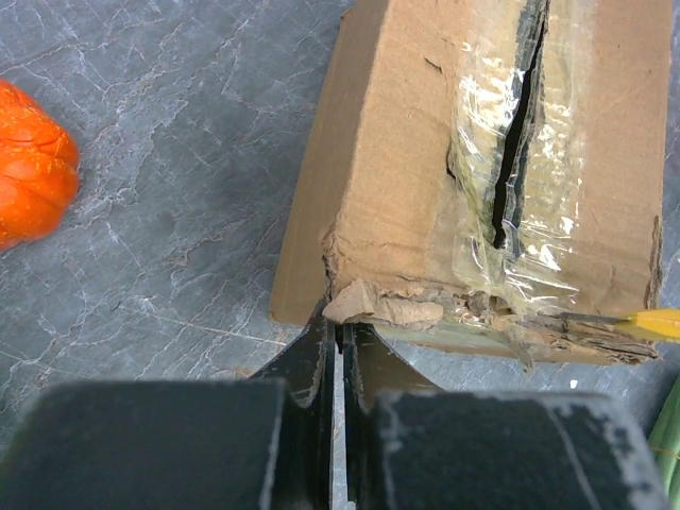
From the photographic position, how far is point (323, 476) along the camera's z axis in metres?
0.06

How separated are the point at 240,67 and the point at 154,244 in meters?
0.12

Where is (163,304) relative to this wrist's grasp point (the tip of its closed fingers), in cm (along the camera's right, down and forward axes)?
(-9.7, 0.7, 7.5)

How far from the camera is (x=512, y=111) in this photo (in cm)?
14.2

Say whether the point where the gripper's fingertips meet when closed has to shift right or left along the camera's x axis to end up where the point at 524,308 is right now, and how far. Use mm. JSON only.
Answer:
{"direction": "right", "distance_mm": 59}

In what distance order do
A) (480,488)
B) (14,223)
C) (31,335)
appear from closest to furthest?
(480,488) < (14,223) < (31,335)

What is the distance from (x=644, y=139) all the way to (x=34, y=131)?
244mm

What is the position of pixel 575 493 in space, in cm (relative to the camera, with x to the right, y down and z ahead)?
(1.6, 1.7, 2.9)

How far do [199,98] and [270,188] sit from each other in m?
0.07

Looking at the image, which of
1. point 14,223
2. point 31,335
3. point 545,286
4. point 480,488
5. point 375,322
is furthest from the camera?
point 31,335

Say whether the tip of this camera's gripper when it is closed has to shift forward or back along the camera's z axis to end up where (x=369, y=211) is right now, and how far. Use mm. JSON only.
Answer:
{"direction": "back", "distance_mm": 25}

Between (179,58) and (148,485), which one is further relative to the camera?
(179,58)

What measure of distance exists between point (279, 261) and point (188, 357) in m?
0.07

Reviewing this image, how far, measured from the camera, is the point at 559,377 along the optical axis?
0.30m

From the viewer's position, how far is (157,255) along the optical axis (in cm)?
22.6

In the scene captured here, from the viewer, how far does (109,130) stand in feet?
0.74

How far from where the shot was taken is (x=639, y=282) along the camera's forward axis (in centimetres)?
14.2

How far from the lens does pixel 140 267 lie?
0.22 m

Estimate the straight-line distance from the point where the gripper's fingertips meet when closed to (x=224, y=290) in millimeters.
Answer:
108

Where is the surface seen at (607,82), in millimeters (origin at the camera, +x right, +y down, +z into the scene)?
(97, -65, 153)

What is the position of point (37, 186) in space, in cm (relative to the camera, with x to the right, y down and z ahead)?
(-12.9, -2.9, 17.3)

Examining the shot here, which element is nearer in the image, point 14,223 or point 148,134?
point 14,223

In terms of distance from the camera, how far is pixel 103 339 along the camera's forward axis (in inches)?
8.38

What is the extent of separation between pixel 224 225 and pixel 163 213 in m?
0.03

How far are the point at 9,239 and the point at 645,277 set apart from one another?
0.25 meters

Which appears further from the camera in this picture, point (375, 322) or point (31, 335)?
point (31, 335)

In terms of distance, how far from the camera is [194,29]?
0.810ft
